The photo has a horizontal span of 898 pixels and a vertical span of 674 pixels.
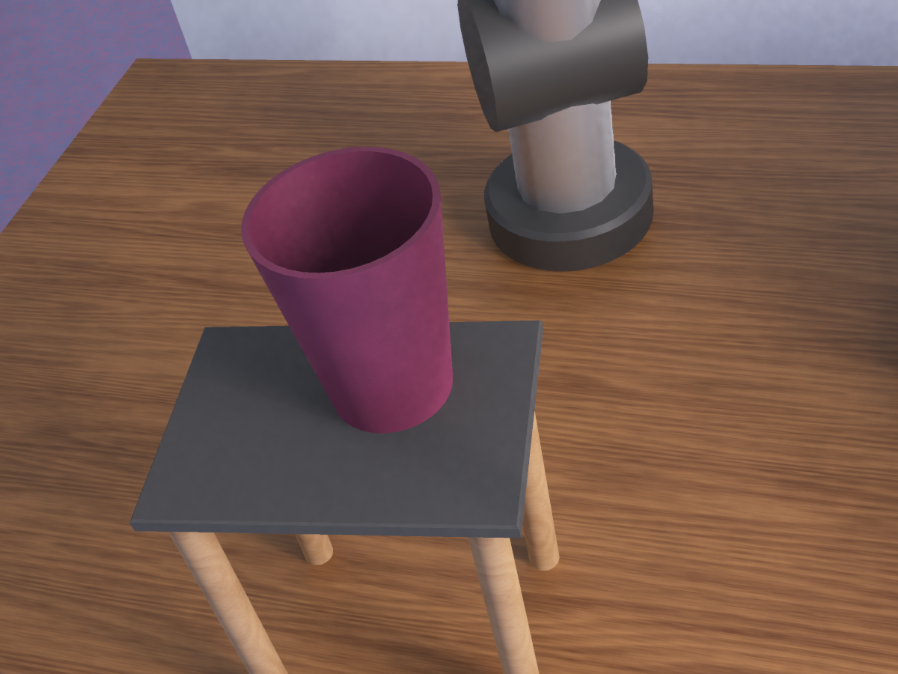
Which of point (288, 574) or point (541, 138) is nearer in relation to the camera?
point (288, 574)

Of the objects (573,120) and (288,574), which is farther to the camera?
(573,120)

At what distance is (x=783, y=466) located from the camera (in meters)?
0.660

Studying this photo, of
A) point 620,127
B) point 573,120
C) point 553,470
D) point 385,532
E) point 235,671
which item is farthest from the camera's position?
point 620,127

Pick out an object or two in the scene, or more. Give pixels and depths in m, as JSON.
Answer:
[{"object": "cup", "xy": [373, 306], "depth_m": 0.429}]

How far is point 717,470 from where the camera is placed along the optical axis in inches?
26.18

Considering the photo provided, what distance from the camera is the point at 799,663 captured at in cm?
57.6

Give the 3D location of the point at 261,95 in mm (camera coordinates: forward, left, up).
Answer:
(1023, 165, 212)

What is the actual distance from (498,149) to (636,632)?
0.435 meters

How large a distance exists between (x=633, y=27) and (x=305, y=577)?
37.5 cm

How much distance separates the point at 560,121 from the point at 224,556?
365 mm

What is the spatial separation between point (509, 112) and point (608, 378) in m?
0.175

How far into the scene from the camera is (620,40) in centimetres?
69.8

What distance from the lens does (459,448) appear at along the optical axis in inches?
18.89

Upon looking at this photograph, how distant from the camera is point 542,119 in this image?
2.424 feet

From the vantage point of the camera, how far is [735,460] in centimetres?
66.8

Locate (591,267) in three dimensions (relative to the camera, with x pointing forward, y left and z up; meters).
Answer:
(0.795, -0.097, 0.047)

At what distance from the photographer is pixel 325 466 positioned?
0.485 metres
